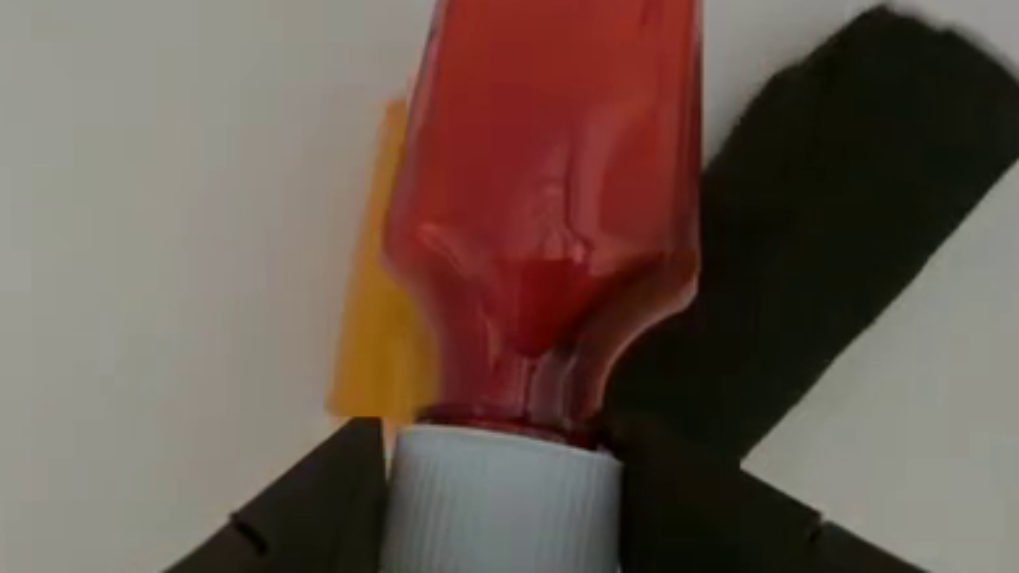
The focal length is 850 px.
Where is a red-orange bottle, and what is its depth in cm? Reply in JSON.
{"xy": [543, 201], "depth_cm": 9.3}
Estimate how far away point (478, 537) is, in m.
0.086
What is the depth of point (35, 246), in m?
0.182
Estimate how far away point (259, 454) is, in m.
0.189
